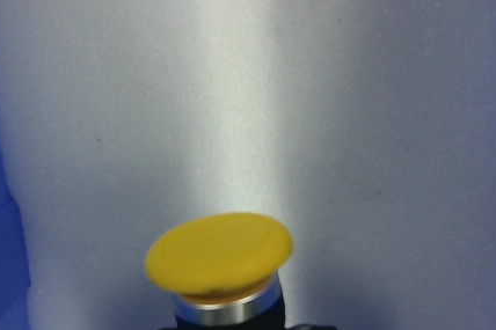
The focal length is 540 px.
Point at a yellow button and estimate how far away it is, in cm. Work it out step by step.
Position in the image: (224, 254)
Edge pixels: (146, 270), (291, 241)
Span in pixels = √((291 − 146)² + (270 − 241)²) = 148 px
Physical span ≈ 4.0 cm
Depth = focal length × physical span / span in pixels = 540 × 4.0 / 148 = 14.6 cm
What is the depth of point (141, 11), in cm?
17.3
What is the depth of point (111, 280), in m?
0.19
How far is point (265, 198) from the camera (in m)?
0.18
